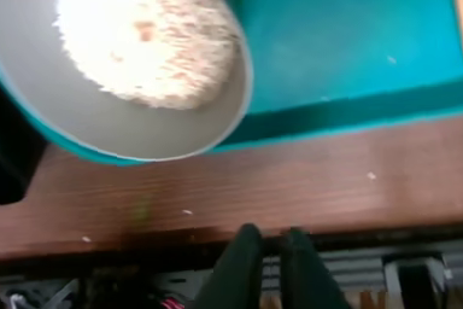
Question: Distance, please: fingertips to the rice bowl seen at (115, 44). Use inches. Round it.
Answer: ~6 in

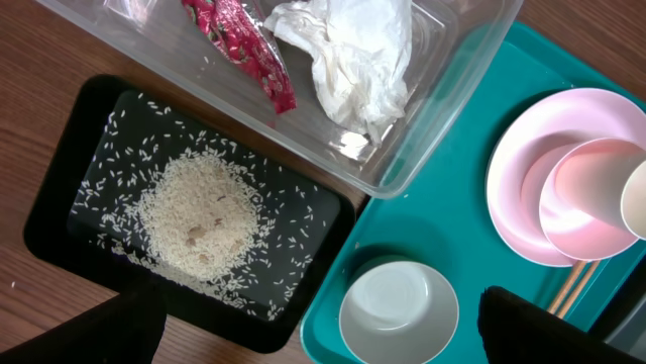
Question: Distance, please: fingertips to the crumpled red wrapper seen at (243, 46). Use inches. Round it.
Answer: ~10 in

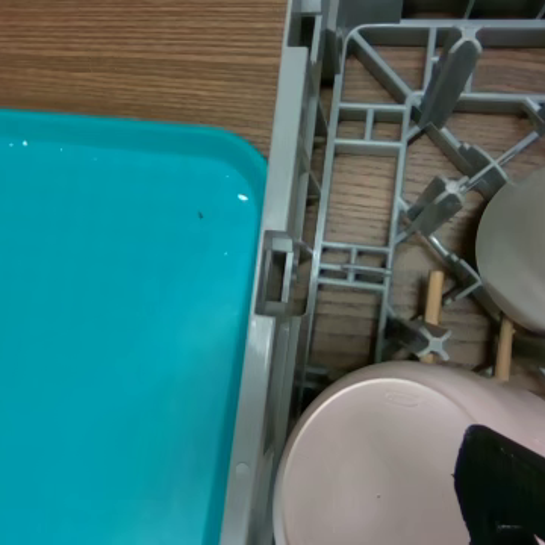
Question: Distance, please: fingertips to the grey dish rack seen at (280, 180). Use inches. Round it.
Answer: ~4 in

